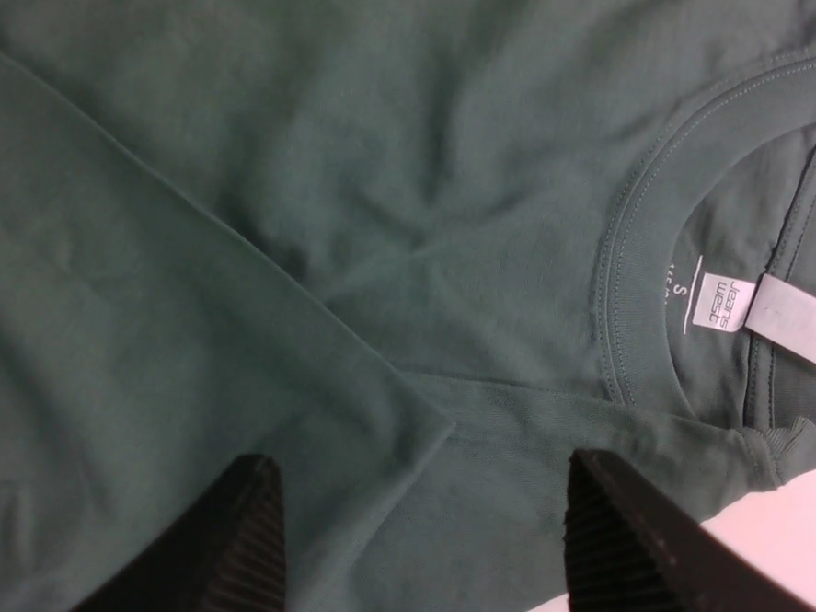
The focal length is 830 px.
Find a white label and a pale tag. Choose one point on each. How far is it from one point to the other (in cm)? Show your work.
White label: at (722, 304), depth ≈ 31.5 cm
Pale tag: at (810, 332), depth ≈ 31.0 cm
Offset in the image plane ≈ 3.2 cm
Depth offset = 31.5 - 31.0 = 0.5 cm
Distance = √(offset in the image plane² + depth offset²) = √(3.2² + 0.5²) = 3.2 cm
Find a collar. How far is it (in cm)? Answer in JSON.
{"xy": [637, 244], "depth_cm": 31.0}
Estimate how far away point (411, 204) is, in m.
0.29
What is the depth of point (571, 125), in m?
0.30
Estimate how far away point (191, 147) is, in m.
0.28
